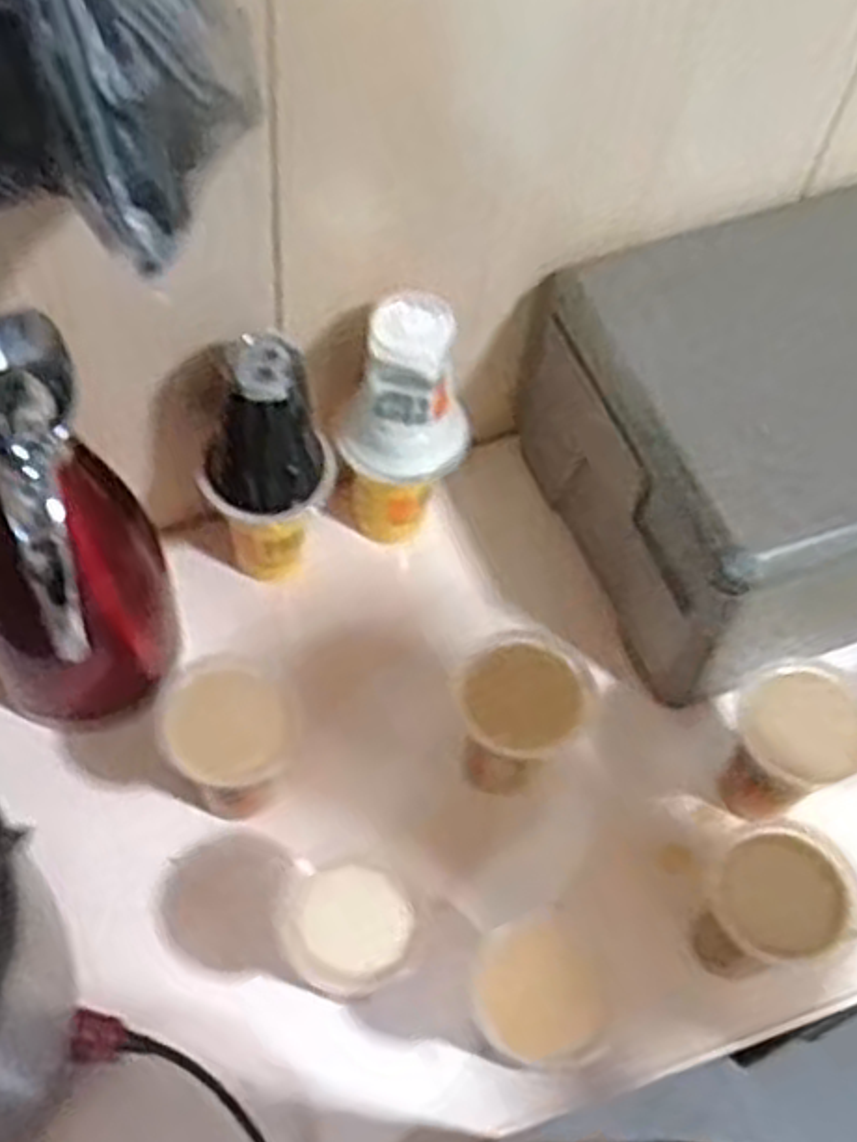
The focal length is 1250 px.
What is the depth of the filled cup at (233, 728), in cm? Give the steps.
Endpoints: (224, 656), (225, 818)
Physical span: about 10.6 cm
Span in pixels = sqrt((225 - 224)^2 + (818 - 656)^2) = 162 px
Distance = focal length * physical span / span in pixels = 1250 * 10.6 / 162 = 81.8 cm
